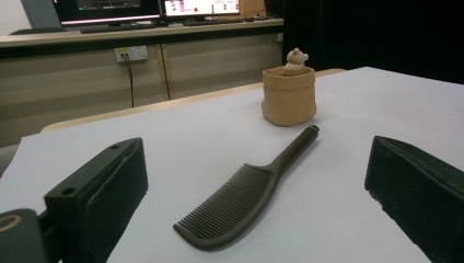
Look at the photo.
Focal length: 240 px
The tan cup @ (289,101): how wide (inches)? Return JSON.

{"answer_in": 3.0}

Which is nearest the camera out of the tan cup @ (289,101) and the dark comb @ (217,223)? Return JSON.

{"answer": "dark comb"}

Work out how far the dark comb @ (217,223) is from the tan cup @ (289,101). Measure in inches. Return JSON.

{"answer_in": 8.2}

